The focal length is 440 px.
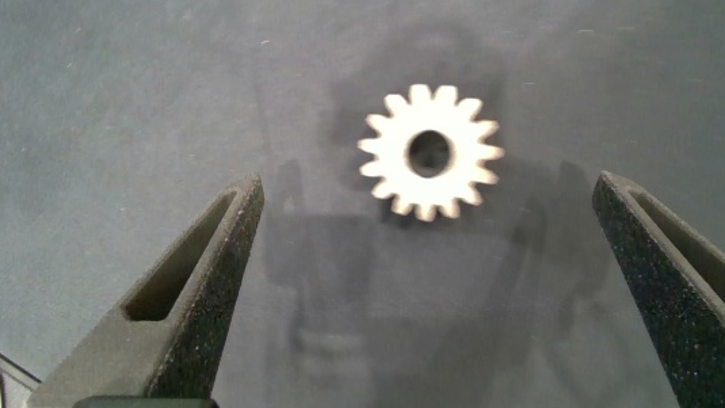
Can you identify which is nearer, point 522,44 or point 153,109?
point 522,44

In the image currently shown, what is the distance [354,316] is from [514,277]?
0.066 m

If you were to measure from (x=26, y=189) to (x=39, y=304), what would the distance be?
0.173 ft

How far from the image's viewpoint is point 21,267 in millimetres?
197

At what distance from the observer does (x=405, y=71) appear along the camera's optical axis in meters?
0.151

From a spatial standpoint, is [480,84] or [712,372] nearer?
[712,372]

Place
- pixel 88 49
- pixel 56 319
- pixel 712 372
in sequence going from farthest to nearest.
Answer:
pixel 56 319 > pixel 88 49 > pixel 712 372

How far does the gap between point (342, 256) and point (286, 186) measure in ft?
0.114

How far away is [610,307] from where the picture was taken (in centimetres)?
16.3

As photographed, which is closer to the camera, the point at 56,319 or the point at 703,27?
the point at 703,27

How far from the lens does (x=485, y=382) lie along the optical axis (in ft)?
0.592

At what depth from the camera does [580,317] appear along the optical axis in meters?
0.166

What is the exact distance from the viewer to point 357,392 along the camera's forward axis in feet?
0.627

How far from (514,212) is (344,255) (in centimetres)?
6.7

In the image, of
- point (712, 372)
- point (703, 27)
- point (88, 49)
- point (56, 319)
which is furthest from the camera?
point (56, 319)

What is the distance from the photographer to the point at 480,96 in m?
0.150

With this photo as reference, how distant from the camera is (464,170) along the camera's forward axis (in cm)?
13.3

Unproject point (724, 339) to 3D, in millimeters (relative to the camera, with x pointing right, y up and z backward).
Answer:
(62, -23, -71)

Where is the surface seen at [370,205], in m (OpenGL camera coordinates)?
(0.003, -0.001, -0.167)

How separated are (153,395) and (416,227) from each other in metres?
0.113

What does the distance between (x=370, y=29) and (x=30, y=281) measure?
180 mm

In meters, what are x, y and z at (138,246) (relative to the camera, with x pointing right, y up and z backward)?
(-0.092, -0.017, -0.186)

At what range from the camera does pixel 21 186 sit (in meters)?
0.187
